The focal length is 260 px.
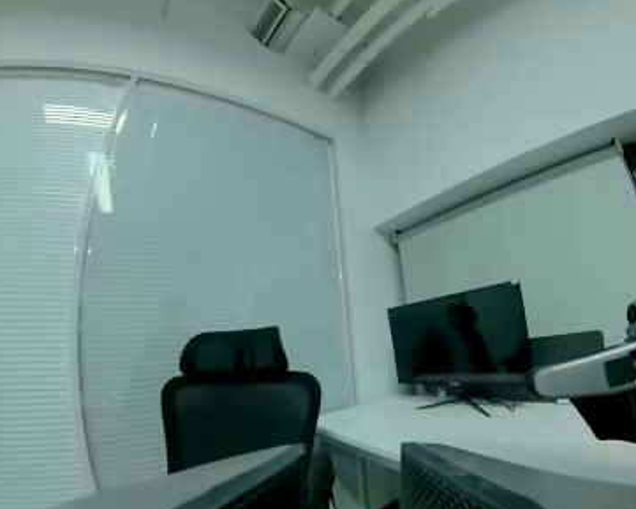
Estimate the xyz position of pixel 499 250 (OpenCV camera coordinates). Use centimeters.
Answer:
(91.5, -5.4, 118.9)

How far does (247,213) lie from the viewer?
131.4 centimetres

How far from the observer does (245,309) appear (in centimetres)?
114.5

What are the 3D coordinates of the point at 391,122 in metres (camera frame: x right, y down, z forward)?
(0.495, -0.957, 1.831)

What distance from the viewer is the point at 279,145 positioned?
1.578m

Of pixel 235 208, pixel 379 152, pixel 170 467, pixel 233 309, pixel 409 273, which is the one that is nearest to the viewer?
pixel 170 467

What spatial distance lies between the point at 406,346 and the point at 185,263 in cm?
104.1

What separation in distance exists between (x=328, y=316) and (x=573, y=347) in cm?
111.9

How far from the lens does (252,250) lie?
4.146 feet

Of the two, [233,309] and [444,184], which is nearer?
[233,309]

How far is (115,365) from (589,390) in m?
1.179

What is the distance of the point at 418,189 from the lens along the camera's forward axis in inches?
59.99

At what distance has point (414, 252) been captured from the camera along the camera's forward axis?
1.657 m

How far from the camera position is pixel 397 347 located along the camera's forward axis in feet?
3.926

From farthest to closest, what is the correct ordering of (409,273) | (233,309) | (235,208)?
(409,273), (235,208), (233,309)

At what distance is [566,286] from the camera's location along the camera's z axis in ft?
2.874

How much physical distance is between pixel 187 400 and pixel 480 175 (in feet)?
5.216

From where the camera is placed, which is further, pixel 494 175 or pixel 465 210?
pixel 465 210

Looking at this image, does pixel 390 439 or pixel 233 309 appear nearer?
pixel 390 439

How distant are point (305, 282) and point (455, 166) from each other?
101.0 centimetres

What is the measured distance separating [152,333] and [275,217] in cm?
78.7

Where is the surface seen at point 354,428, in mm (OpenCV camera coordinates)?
(125, 644, 842)

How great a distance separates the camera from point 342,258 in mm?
1547
